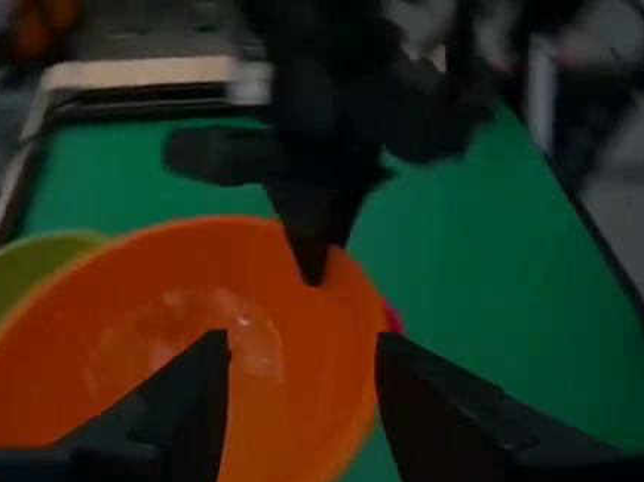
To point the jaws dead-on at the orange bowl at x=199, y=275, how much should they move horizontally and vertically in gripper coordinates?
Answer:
The sideways and vertical offset from the gripper's axis to the orange bowl at x=199, y=275 is 6.4cm left and 7.1cm down.
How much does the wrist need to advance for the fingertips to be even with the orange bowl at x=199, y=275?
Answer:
The approach depth from the fingertips to the orange bowl at x=199, y=275 is about 24.2cm.
